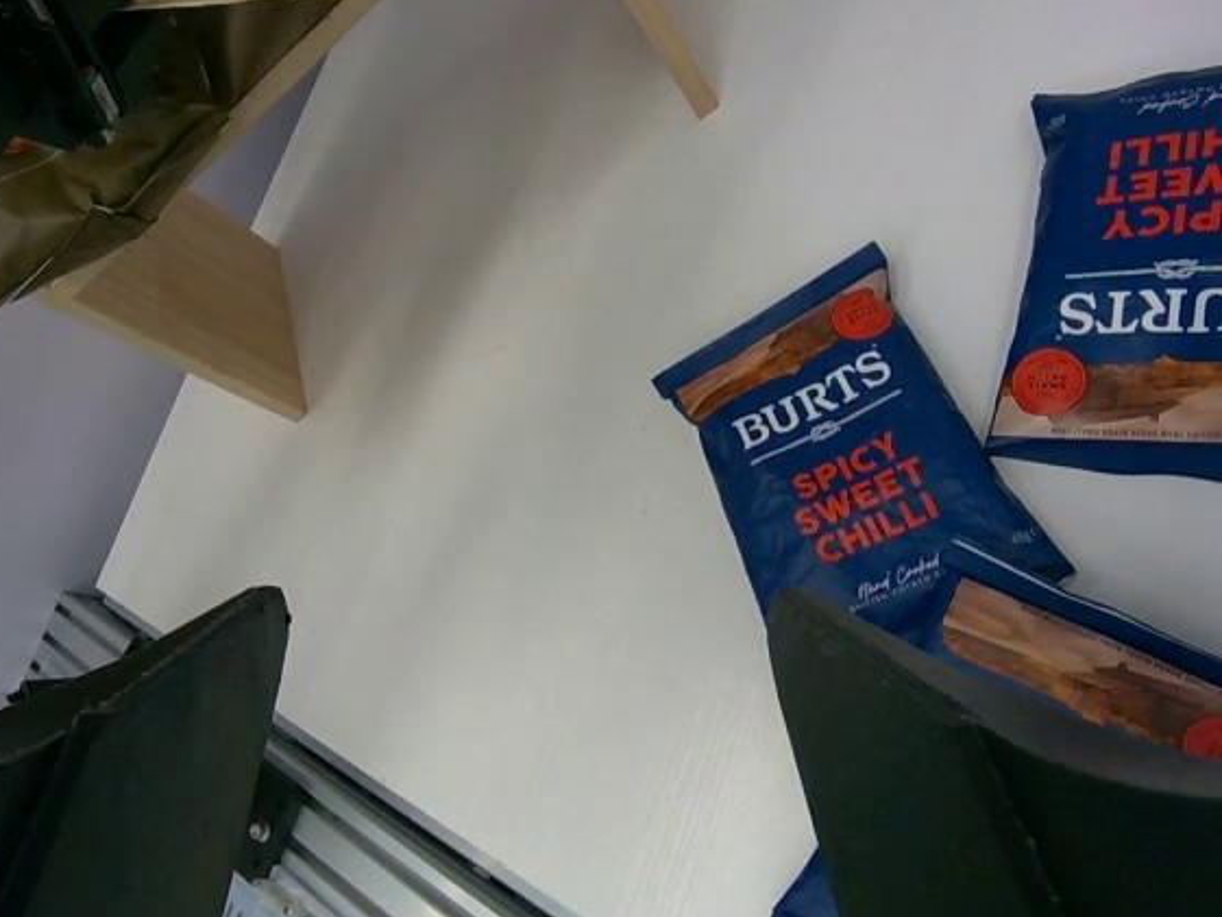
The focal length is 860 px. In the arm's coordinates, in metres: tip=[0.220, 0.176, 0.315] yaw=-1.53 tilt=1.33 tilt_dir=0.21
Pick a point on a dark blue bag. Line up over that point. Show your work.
Dark blue bag: at (852, 471)
Going straight down, the gripper lands at: (907, 754)
Gap right in the picture ~ 0.003 m
Gap up in the picture ~ 0.127 m
Picture right, in the arm's axes = (cos(yaw), sin(yaw)) = (cos(-1.53), sin(-1.53)) = (0.041, -0.999)
Picture up, in the arm's axes = (-sin(yaw), cos(yaw)) = (0.999, 0.041)
Move = gap right * picture right + gap up * picture up = 0.003 * (0.041, -0.999) + 0.127 * (0.999, 0.041) = (0.127, 0.002) m
Goal = tip + move = (0.220, 0.176) + (0.127, 0.002) = (0.347, 0.178) m
Distance to move = sqrt(0.127**2 + 0.002**2) = 0.127 m
Lined up already (within 0.02 m)? 0.127 >= 0.02, so no
